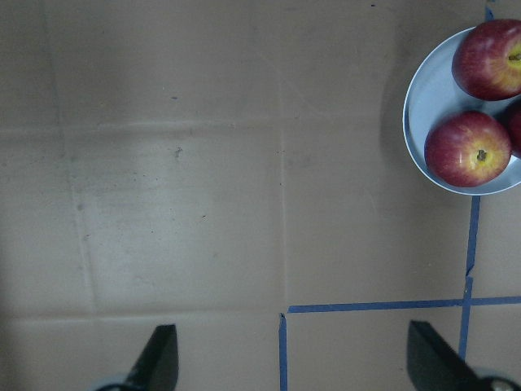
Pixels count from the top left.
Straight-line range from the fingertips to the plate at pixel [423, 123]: 35cm.
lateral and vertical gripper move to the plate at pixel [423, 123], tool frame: Right 17cm and up 11cm.
